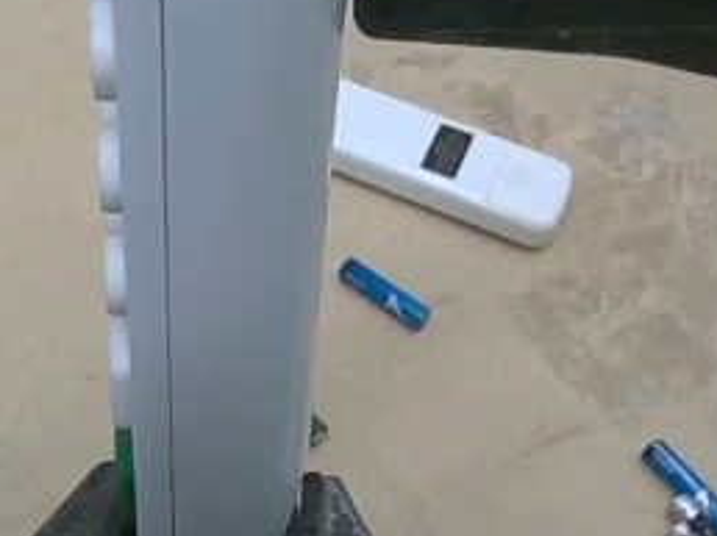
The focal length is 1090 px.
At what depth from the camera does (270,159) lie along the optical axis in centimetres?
9.4

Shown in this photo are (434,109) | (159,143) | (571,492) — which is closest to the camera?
(159,143)

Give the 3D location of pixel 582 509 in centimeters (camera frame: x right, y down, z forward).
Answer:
(8.5, 9.2, 41.6)

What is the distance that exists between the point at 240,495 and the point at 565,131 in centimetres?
49.4

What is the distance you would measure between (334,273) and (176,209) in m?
0.382

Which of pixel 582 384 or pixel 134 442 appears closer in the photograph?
pixel 134 442

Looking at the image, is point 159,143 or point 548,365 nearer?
point 159,143

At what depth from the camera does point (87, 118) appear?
0.514 metres

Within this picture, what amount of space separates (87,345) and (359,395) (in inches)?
4.32

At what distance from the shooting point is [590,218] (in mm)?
535

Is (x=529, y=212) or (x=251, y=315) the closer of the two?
(x=251, y=315)

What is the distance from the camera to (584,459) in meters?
0.434

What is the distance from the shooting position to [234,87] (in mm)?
90

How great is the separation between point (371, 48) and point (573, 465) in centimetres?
26.9

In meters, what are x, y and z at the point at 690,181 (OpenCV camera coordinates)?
(0.170, -0.044, 0.572)

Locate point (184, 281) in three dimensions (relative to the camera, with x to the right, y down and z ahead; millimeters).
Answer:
(-16, 1, 97)

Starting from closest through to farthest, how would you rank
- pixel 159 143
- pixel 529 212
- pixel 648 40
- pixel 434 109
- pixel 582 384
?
pixel 159 143
pixel 648 40
pixel 582 384
pixel 529 212
pixel 434 109

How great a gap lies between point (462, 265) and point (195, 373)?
0.399 m

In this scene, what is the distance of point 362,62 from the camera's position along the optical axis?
1.925 ft

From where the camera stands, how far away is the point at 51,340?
0.420 m

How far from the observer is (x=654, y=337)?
488mm

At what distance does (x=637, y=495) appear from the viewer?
427mm

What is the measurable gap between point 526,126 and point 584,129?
0.033 m
